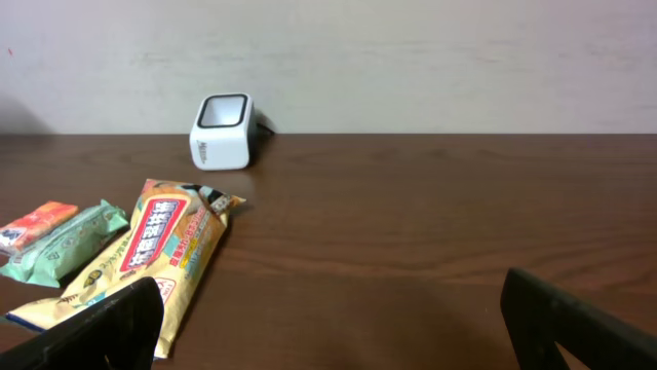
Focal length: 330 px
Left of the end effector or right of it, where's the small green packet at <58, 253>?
I'm going with left.
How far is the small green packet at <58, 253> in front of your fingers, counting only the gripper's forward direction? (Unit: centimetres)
Looks like 19.0 cm.
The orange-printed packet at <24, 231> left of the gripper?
Yes.
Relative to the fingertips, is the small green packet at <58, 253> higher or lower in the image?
The small green packet at <58, 253> is higher in the image.
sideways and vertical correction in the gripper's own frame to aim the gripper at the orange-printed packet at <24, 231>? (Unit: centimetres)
It's 33.1 cm left and 12.7 cm down.
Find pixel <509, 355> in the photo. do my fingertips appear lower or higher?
The fingertips are higher in the photo.
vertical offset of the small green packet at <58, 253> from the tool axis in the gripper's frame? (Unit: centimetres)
You'd move 12.4 cm down.
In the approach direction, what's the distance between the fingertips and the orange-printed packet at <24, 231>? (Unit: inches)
9.1 in from the fingertips.
